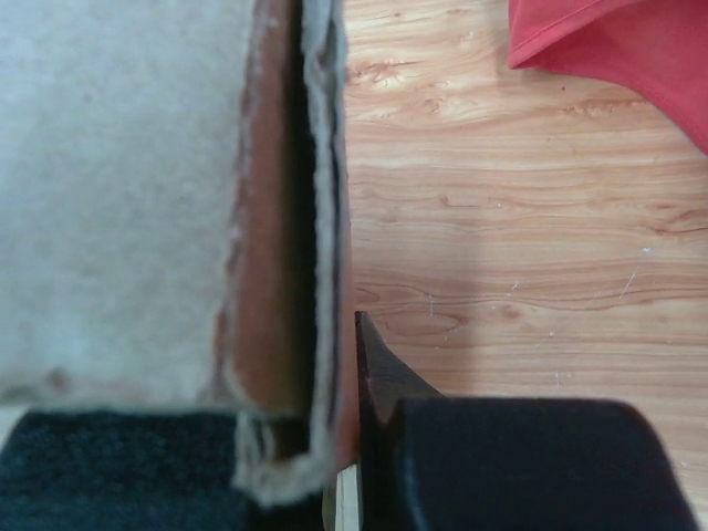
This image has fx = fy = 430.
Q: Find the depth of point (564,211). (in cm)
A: About 26.1 centimetres
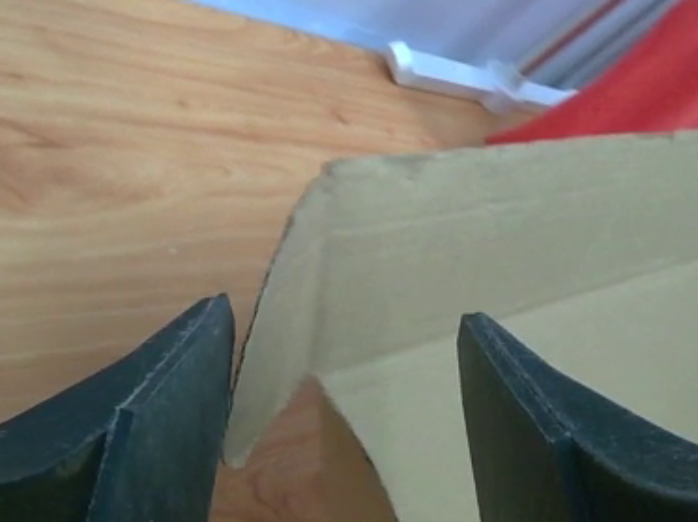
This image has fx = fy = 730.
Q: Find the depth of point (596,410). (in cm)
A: About 9.3 centimetres
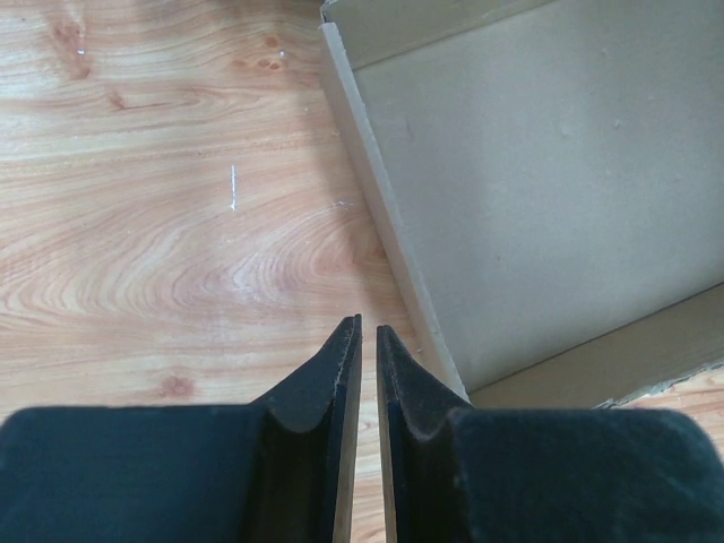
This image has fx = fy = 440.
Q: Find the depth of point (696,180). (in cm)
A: About 24.6 centimetres
